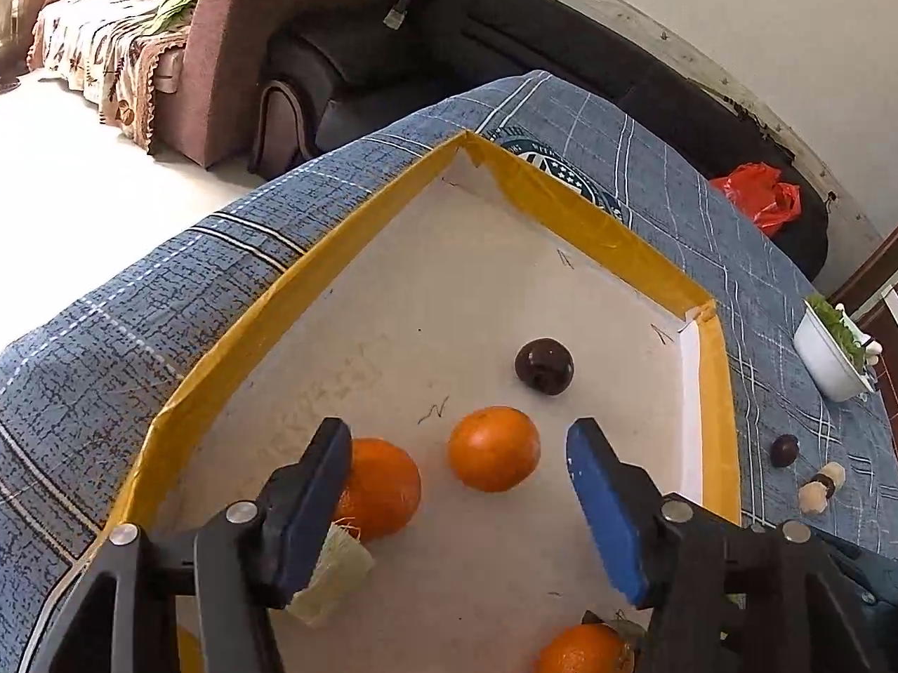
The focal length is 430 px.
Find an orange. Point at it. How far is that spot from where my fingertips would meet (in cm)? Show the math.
Where the fingertips would meet: at (459, 424), depth ~ 13.1 cm
Orange: at (495, 443), depth ~ 14.6 cm
Ahead = object depth - fingertip depth = 14.6 - 13.1 = 1.5 cm
Right of the fingertips ~ 1.2 cm
Down from the fingertips ~ 1.1 cm
Total distance = sqrt(ahead**2 + right**2 + down**2) = sqrt(1.5**2 + 1.2**2 + 1.1**2) = 2.2 cm
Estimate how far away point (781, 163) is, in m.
1.248
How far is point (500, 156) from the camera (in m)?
0.288
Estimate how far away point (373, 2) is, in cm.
121.4
